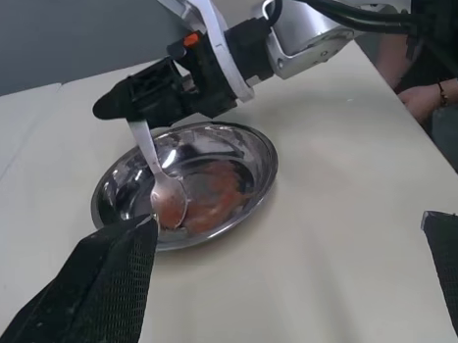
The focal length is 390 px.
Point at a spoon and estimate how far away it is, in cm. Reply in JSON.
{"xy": [164, 179], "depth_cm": 30.0}
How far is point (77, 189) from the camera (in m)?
0.342
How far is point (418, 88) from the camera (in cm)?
78.4
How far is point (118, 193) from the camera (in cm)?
29.9
